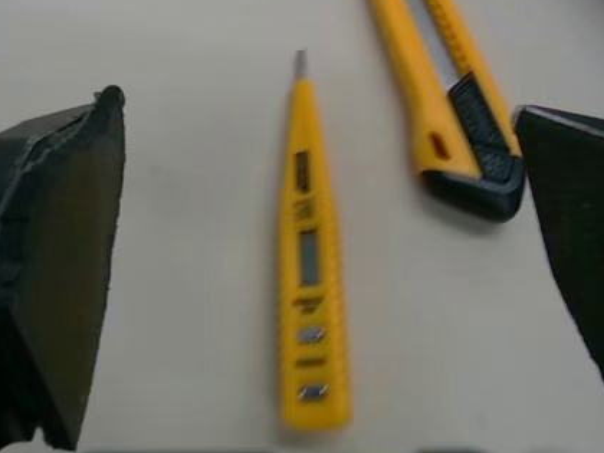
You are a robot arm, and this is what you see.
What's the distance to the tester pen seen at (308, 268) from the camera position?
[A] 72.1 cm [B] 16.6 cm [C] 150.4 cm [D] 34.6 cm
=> B
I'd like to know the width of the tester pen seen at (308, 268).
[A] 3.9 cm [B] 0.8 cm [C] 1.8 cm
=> C
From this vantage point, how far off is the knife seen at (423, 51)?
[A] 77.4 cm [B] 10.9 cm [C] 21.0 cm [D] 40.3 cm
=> C
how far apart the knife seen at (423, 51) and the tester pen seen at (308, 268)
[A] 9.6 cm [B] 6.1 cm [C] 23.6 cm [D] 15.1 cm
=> A
